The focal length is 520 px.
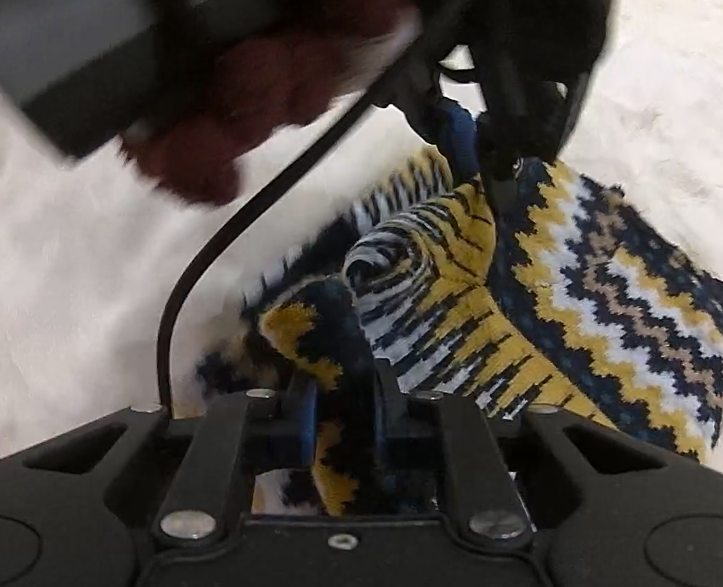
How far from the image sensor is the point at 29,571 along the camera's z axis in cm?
4.4

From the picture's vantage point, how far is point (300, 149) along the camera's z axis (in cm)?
31.0

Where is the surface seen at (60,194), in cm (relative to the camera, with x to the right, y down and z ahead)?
(-17.5, -5.5, 26.4)

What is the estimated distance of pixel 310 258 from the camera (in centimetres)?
26.8

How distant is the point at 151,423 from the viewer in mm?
86

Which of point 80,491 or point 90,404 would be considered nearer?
point 80,491

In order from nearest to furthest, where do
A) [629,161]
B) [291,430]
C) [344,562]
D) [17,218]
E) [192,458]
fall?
[344,562] → [192,458] → [291,430] → [17,218] → [629,161]

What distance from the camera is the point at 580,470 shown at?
71 millimetres

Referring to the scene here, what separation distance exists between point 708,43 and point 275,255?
778 millimetres

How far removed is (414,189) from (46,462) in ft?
0.835

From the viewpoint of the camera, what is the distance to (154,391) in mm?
223

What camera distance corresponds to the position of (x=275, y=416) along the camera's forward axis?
101 millimetres

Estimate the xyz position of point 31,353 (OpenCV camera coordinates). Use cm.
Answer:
(-16.1, 3.2, 21.8)

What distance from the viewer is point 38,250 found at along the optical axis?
245 millimetres

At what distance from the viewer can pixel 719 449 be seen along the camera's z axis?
256 mm

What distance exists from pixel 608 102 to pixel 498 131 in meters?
0.313

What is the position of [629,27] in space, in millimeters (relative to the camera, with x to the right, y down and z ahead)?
(348, -334, 541)

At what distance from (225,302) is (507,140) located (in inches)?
5.98

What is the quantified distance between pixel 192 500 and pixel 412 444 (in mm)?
45

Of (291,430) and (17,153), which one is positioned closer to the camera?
(291,430)

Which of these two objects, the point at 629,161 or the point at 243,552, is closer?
the point at 243,552

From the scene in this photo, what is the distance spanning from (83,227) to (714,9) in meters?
1.100

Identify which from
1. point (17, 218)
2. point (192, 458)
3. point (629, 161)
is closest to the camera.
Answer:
point (192, 458)
